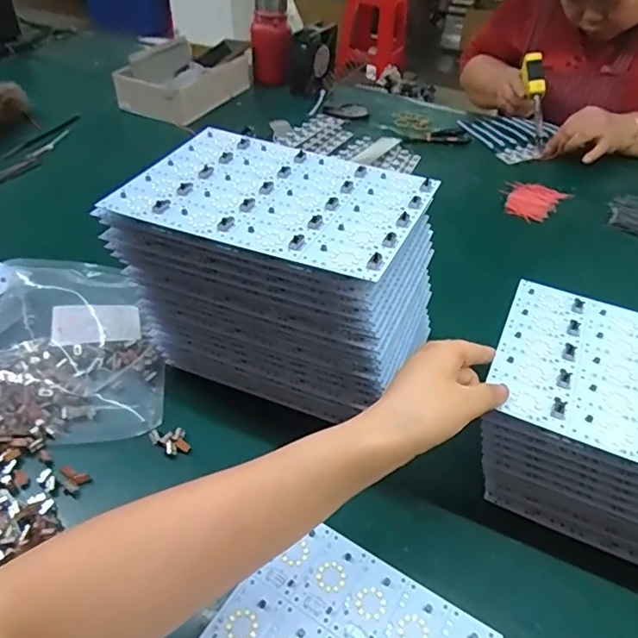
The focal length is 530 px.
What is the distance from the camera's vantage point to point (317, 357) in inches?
17.65

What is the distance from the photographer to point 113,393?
514 mm

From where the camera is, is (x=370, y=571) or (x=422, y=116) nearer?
(x=370, y=571)

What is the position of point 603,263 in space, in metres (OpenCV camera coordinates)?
(0.389, -0.076, 0.720)

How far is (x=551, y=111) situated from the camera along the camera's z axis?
3.409ft

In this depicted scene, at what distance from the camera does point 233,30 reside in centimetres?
241.6

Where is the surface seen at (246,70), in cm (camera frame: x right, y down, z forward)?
(-14.6, -50.0, 106.0)

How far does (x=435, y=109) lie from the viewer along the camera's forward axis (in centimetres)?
103.3

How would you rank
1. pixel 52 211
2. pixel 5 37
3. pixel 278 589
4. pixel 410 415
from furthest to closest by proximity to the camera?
pixel 5 37
pixel 52 211
pixel 278 589
pixel 410 415

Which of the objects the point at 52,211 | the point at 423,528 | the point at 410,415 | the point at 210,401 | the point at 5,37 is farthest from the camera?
the point at 5,37

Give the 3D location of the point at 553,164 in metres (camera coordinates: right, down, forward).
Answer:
(0.400, -0.264, 0.899)

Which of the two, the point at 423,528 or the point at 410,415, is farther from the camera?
the point at 423,528

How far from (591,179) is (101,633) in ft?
3.034

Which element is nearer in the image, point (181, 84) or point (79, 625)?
point (79, 625)

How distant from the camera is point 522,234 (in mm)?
743

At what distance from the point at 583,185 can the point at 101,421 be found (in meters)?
0.808

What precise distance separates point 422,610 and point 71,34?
1.461 metres

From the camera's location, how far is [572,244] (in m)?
0.745

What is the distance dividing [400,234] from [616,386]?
0.639 ft

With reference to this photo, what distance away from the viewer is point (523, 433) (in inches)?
14.65

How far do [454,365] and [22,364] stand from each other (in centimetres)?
39.9

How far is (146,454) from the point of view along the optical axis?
0.469m

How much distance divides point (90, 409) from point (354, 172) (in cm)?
32.8
